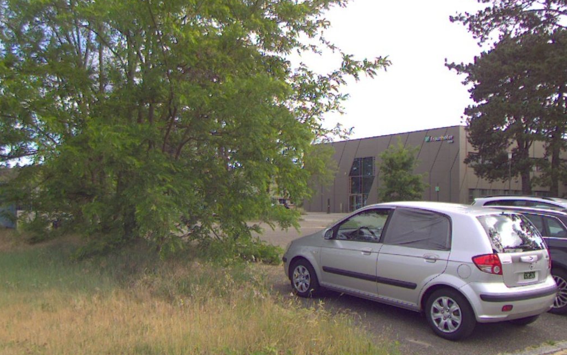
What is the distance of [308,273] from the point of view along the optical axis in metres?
8.19

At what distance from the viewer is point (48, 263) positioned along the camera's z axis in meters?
8.61

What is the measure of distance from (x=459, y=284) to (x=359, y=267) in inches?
57.0

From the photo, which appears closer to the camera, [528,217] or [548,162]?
[528,217]

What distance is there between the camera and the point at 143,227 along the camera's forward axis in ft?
27.3

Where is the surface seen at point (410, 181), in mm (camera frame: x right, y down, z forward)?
(11696, 411, 52375)

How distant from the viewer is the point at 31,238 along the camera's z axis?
401 inches

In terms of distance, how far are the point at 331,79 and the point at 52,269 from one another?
6.15 metres

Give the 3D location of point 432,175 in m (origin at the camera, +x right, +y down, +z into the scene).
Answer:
(17.41, -0.17, 66.64)

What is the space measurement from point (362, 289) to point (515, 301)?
186 cm

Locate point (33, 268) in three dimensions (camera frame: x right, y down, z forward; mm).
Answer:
(-3991, 1391, 8222)

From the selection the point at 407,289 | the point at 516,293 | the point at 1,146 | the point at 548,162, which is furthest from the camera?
the point at 548,162

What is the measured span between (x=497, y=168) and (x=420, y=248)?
45835 millimetres

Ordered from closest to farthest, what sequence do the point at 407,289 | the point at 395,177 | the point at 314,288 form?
the point at 407,289 < the point at 314,288 < the point at 395,177

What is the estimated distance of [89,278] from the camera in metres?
7.81

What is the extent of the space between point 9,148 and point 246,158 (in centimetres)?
703

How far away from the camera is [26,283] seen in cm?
755

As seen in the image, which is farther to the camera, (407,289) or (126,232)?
(126,232)

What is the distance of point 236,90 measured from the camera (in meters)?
8.12

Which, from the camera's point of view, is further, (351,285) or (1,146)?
(1,146)

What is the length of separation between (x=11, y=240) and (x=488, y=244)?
880 cm

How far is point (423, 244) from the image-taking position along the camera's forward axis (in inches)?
263

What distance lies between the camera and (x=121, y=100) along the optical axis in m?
9.15
